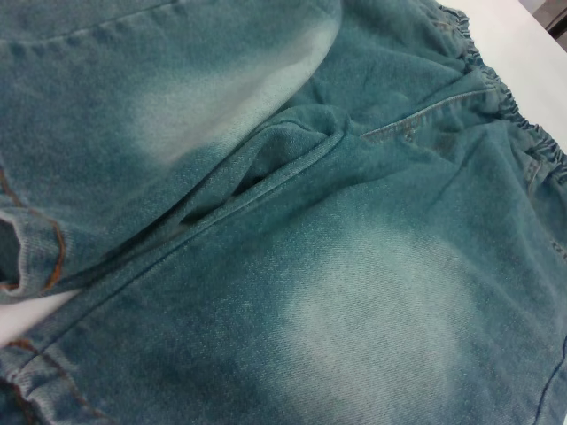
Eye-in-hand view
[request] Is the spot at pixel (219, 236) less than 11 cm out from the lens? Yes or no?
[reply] no
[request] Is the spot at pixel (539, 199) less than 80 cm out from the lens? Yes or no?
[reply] yes
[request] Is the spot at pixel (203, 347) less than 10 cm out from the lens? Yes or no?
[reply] no
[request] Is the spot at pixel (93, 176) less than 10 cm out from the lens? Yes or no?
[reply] no
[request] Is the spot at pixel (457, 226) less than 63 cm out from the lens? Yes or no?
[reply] yes
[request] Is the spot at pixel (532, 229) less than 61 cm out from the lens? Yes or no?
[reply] yes
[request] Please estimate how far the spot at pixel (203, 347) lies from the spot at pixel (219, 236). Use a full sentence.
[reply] The distance of the spot at pixel (203, 347) from the spot at pixel (219, 236) is about 5.5 cm.
